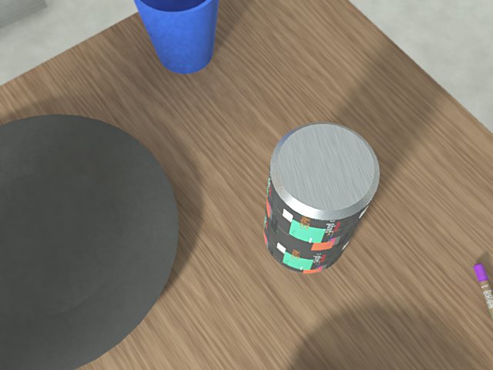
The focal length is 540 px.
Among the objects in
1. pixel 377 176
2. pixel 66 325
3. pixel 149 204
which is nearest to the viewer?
pixel 377 176

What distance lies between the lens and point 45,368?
0.373m

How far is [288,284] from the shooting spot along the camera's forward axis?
0.415 m

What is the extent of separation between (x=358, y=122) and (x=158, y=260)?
0.212 m

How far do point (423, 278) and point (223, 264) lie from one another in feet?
0.509

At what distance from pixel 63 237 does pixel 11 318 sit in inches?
2.76

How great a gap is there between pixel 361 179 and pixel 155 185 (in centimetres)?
18.3

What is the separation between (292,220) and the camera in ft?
1.078

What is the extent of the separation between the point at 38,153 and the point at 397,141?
1.005 feet

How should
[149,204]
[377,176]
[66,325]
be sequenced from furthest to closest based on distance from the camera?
[149,204], [66,325], [377,176]

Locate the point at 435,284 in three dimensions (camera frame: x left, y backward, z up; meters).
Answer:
(-0.146, -0.415, -0.076)

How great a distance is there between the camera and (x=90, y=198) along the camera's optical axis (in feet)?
1.442

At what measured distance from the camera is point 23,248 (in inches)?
16.59

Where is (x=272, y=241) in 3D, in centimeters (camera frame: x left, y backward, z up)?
(-1.9, -39.3, -4.1)

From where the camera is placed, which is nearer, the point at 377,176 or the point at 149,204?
the point at 377,176

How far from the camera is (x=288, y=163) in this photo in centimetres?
32.1

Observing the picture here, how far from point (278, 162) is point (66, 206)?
0.668 feet

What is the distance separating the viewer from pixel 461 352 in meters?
0.394

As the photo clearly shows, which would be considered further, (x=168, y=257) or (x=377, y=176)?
(x=168, y=257)

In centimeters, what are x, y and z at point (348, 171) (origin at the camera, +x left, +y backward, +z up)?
(-6.1, -31.9, 0.8)

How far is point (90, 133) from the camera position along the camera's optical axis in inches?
17.84

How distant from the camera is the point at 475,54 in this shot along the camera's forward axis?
1.412 metres
